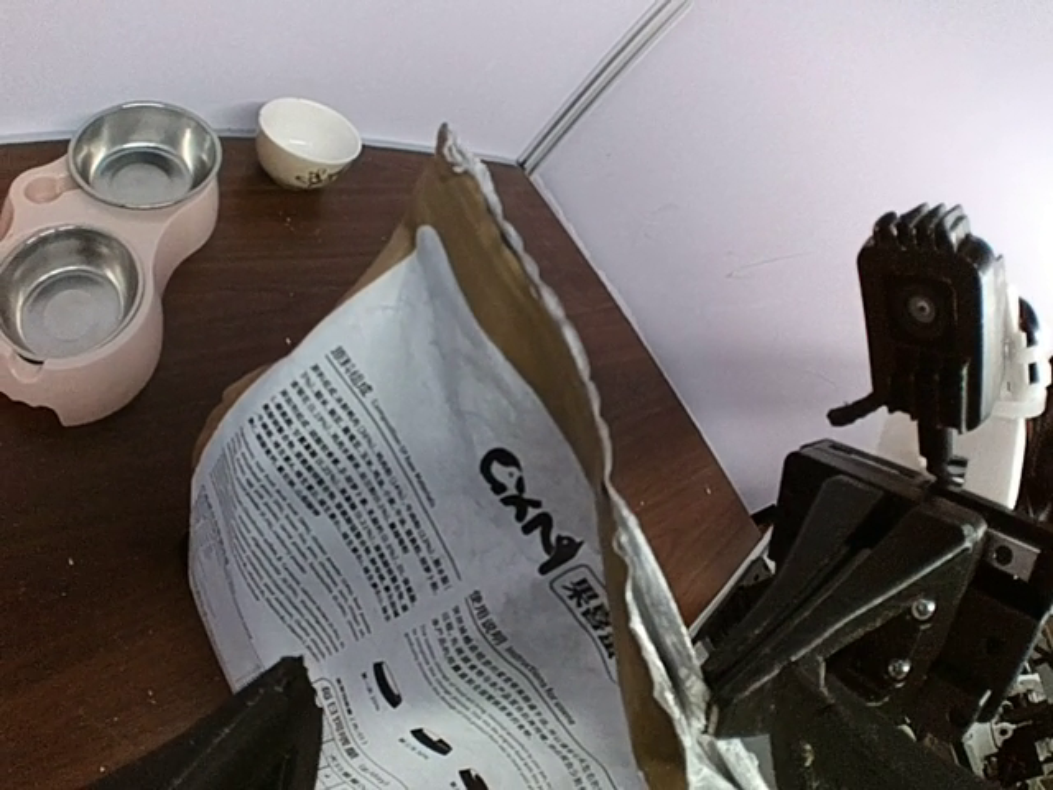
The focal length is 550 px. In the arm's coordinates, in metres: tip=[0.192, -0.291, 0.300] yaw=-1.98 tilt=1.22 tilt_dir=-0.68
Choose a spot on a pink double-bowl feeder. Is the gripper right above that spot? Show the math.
Pink double-bowl feeder: pixel (101, 223)
Spot straight below the gripper: (265, 743)
Offset right in the picture ≈ -0.249 m
Offset up in the picture ≈ 0.288 m
Picture right, in the arm's axes = (cos(yaw), sin(yaw)) = (cos(-1.98), sin(-1.98)) = (-0.398, -0.917)
Picture up, in the arm's axes = (-sin(yaw), cos(yaw)) = (0.917, -0.398)
Move = offset right · picture right + offset up · picture up = -0.249 · (-0.398, -0.917) + 0.288 · (0.917, -0.398) = (0.363, 0.114) m
Goal = tip + move = (0.192, -0.291) + (0.363, 0.114) = (0.555, -0.177) m
Distance to move = √(0.363² + 0.114²) = 0.380 m
Lined up (within 0.02 m)? 0.380 ≥ 0.02, so no
